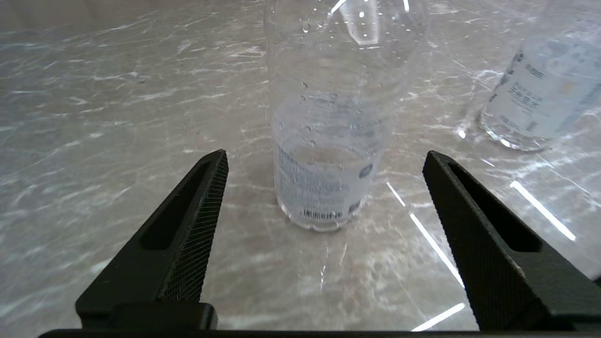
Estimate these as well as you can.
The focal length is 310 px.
The surface at (491, 176) — depth? -> 220 millimetres
Camera-to-surface at (123, 187) range? -> 204 millimetres
depth check: the surface at (211, 61) beyond the surface at (413, 294)? (Y/N) -> Y
